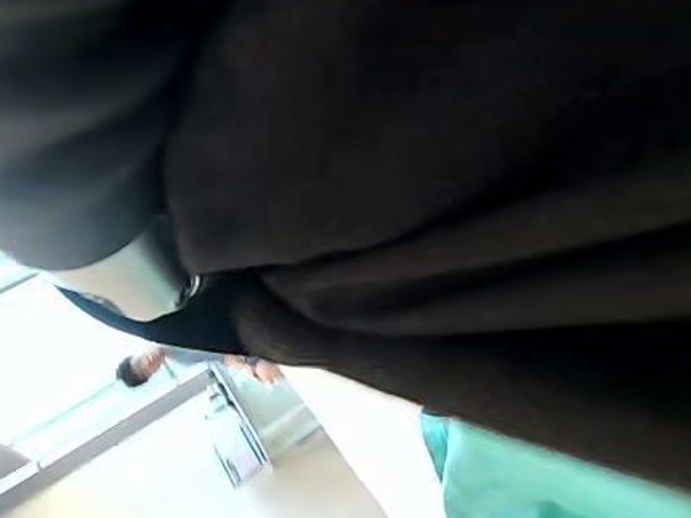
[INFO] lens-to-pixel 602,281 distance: 70 mm
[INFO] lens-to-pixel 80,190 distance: 71 mm
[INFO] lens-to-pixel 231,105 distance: 68 mm
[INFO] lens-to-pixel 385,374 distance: 84 mm
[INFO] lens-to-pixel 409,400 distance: 85 mm
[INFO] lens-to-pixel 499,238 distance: 69 mm
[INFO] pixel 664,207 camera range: 70 mm
